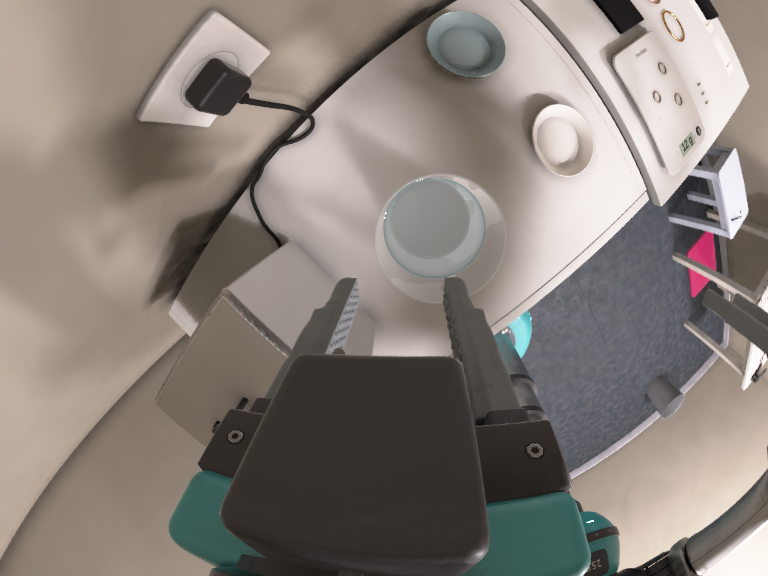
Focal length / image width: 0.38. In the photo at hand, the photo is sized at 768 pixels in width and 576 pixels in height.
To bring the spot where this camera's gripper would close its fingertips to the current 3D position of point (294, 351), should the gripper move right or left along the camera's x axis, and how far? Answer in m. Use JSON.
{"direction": "left", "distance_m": 0.044}

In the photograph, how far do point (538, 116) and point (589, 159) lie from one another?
0.095 meters

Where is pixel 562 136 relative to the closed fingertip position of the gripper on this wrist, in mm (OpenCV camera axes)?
(233, -208, 138)

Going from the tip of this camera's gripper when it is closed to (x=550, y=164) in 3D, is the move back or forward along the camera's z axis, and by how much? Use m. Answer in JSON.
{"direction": "forward", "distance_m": 0.150}

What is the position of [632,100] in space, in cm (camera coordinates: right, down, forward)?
(38.8, -29.3, 26.5)

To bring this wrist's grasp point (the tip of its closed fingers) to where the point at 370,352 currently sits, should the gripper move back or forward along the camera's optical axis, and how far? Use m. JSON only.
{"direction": "forward", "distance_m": 0.185}

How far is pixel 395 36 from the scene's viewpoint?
11.81 inches

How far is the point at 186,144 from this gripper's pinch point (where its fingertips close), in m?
0.227

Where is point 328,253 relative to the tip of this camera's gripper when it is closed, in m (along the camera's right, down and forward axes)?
(-0.087, -0.049, 0.229)

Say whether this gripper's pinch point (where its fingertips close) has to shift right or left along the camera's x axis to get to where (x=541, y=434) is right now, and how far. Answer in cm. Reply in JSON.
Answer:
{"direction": "right", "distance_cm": 2.6}

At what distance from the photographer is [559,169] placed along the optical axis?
1.040 ft

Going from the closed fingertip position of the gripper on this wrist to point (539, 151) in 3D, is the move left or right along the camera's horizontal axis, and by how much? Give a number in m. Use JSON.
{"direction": "right", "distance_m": 0.194}

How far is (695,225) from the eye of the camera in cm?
82.3

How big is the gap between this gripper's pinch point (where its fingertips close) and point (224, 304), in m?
0.159

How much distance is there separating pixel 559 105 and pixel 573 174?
95 millimetres

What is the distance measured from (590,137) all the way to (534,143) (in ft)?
0.311

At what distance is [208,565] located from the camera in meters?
0.401

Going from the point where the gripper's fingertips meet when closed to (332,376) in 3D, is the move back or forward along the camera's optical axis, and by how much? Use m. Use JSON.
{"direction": "back", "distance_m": 0.123}

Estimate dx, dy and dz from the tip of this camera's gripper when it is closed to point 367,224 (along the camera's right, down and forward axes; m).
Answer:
(-0.032, -0.086, 0.211)

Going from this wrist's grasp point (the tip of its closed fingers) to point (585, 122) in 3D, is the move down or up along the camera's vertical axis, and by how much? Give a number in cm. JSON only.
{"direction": "up", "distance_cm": 22.3}
